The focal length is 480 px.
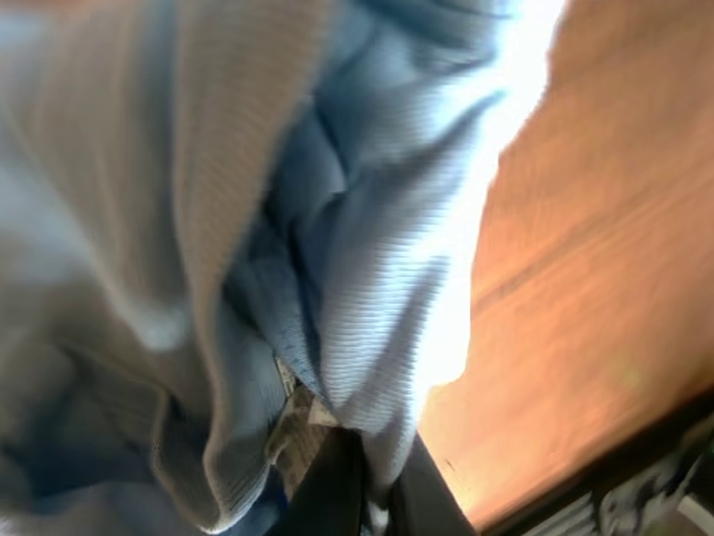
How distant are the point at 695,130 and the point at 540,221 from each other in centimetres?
10.5

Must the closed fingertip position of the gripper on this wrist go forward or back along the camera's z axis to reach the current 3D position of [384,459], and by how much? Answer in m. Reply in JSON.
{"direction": "back", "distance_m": 0.019}

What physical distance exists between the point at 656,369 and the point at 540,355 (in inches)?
4.52

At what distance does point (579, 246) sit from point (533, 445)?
0.480 feet

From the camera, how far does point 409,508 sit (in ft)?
0.20

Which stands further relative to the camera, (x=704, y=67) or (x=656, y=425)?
(x=656, y=425)

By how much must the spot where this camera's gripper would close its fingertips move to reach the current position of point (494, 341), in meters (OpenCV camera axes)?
(0.075, 0.008, 0.177)

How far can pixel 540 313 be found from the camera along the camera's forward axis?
10.85 inches

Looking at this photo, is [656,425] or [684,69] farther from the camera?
[656,425]

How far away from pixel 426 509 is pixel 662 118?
0.27 m

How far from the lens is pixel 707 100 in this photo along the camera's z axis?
0.25 meters

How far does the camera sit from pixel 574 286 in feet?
0.90

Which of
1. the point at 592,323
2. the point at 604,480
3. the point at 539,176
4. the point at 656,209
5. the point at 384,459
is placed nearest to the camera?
the point at 384,459

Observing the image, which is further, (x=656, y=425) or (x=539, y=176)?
(x=656, y=425)

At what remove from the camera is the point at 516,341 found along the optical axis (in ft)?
0.91

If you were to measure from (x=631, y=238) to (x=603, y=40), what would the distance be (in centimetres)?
11.5

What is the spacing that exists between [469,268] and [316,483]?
192mm

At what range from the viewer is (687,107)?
0.25 m

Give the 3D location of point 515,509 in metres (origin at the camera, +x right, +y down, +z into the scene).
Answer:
(0.116, 0.177, 0.347)

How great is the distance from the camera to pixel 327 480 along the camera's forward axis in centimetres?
6.7

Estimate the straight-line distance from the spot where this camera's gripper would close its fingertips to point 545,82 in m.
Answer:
0.19

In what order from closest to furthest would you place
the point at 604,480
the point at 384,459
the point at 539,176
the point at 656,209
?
the point at 384,459, the point at 539,176, the point at 656,209, the point at 604,480

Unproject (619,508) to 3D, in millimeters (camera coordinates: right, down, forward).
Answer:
(200, 183, 356)

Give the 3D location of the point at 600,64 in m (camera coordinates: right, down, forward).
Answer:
(0.115, -0.096, 0.222)

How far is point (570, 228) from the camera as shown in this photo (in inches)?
10.11

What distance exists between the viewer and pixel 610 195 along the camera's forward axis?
0.26m

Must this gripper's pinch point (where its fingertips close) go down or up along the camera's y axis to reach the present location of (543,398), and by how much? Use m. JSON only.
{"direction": "down", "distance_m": 0.050}
